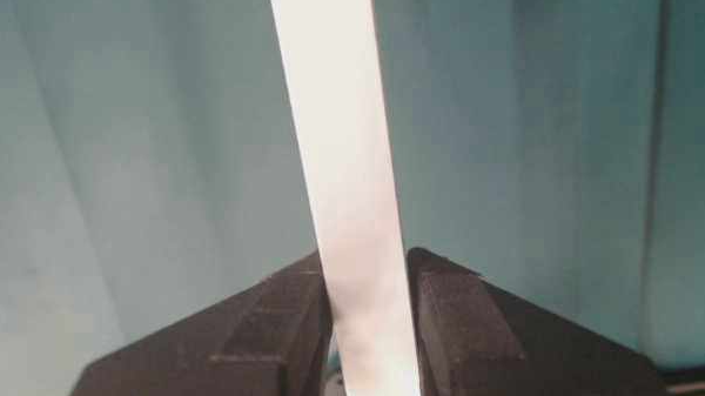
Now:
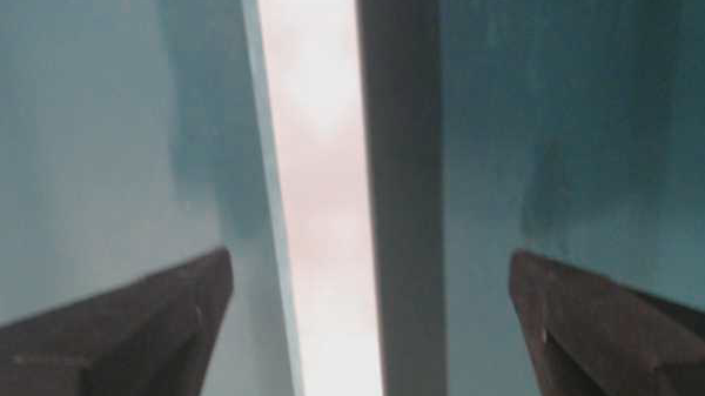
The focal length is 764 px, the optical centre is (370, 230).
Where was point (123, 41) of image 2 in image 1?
out of view
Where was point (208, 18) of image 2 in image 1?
out of view
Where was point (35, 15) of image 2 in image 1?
out of view
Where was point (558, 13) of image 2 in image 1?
out of view
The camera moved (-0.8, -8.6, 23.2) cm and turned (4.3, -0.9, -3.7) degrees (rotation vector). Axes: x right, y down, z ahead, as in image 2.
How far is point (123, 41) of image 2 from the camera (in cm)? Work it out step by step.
Same point in image 1: out of view, so can't triangulate
Depth by eye: about 15.6 cm
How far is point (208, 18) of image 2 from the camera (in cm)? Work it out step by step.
Same point in image 1: out of view, so can't triangulate
Depth by eye: about 15.5 cm
